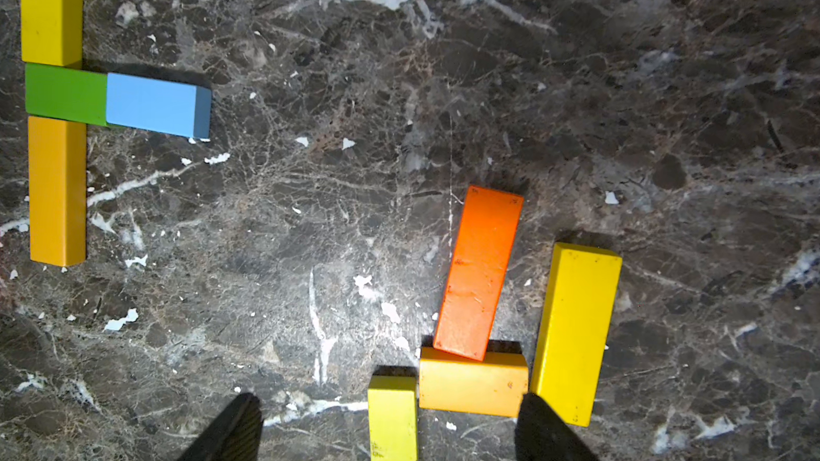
how far is the orange bar at 492,209 off the gripper centerline, left or right? Use cm. Roughly is fine.
right 6 centimeters
Which direction and how far sideways to align the fingertips with the short amber-yellow block at 56,138? Use cm. Roughly is fine.
left 21 centimeters
gripper has to go right for the long bright yellow bar at 586,268? Yes or no?
yes
Would the hand remain short of the short amber-yellow block at 56,138 following a 11 centimeters forward move along its axis? Yes or no?
yes
How far to go forward till I'm level with the long bright yellow bar at 586,268? Use cm. Roughly is fine.
9 centimeters
